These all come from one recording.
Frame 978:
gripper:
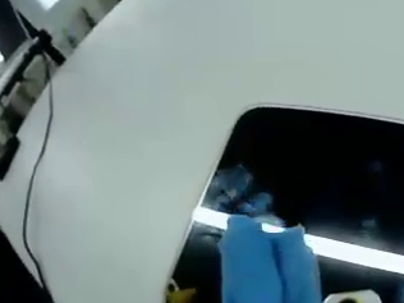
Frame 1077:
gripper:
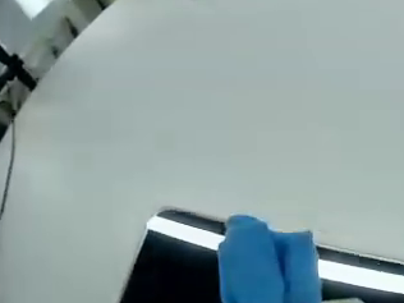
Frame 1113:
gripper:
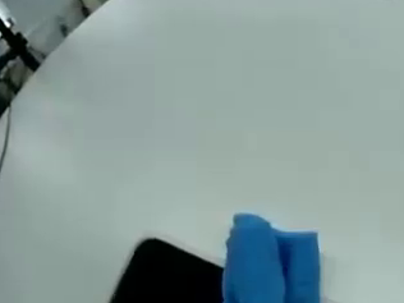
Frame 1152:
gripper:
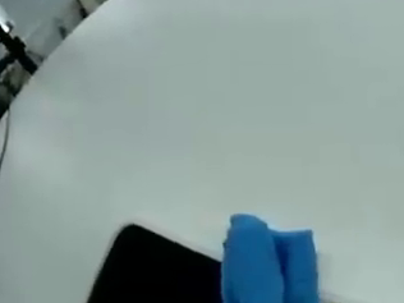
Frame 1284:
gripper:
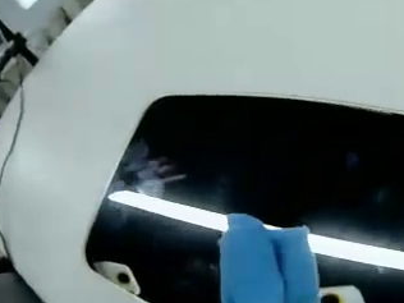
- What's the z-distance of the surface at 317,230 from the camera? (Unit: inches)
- 4.9 inches
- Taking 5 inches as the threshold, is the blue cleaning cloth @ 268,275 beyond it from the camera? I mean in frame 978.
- Nope
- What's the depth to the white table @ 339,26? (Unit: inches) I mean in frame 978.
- 8.5 inches
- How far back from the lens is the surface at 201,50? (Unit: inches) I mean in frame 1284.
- 10.6 inches
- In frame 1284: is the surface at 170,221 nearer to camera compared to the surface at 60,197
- Yep
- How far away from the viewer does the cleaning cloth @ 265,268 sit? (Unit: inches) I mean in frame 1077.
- 3.9 inches
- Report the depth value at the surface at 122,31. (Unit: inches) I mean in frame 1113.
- 17.5 inches
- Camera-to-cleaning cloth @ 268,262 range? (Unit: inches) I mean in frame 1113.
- 3.9 inches
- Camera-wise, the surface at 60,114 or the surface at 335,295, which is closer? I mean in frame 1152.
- The surface at 335,295
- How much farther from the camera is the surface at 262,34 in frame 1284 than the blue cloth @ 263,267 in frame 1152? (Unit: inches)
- 5.8 inches
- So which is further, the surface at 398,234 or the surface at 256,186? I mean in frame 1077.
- The surface at 256,186
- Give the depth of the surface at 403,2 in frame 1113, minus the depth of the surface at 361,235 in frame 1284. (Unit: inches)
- 4.9 inches
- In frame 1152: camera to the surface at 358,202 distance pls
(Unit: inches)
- 5.2 inches
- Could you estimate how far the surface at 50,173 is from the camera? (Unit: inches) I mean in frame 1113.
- 10.7 inches
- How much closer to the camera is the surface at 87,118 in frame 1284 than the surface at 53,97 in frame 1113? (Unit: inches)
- 4.0 inches
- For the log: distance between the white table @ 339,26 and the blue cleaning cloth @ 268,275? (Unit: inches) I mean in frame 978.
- 9.2 inches
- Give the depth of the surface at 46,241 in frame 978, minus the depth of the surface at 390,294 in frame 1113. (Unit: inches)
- 6.3 inches
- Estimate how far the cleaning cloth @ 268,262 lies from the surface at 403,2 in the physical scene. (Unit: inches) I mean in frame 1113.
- 14.3 inches
